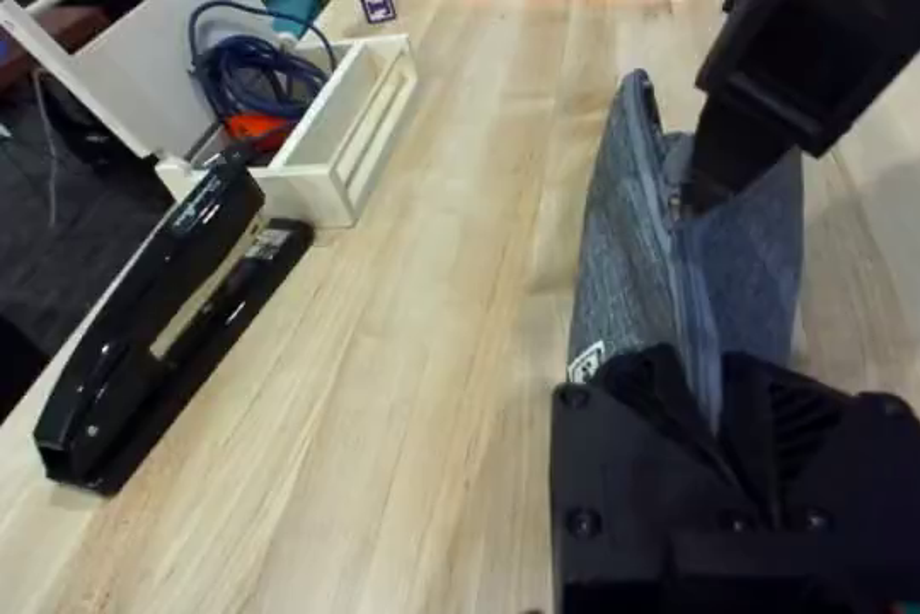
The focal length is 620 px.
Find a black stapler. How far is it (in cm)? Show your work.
Pixel: (217, 258)
Edge pixels: (47, 474), (263, 198)
Apparent size = sqrt((263 - 47)^2 + (474 - 198)^2) = 350 px
True size ≈ 16.9 cm
Distance = focal length * true size / apparent size = 620 * 16.9 / 350 = 29.9 cm
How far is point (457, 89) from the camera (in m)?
0.50
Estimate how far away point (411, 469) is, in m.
0.27
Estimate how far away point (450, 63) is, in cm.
53.2
